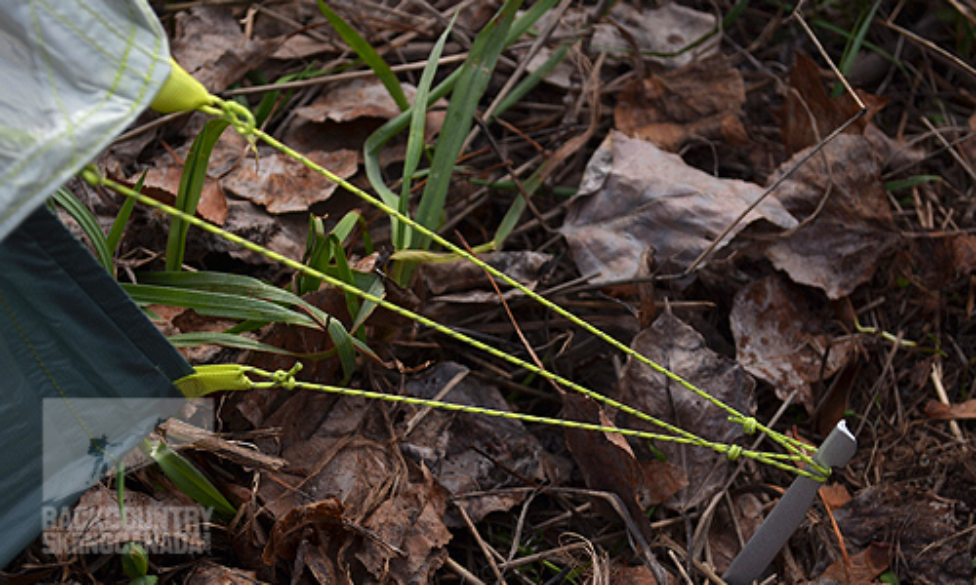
(1) So is the grass blade near (416, 137) further from the camera than 50 in, would you say? Answer yes or no.
Solution: no
(2) Compute the norm of the vector from the dry leaf near (654, 209) to the grass blade near (416, 137). Give it in inches.
Solution: I'd say 4.2 in.
(3) Say the depth of the twig near (342, 77). Give it in inches.
Solution: Roughly 22.5 in from the viewpoint.
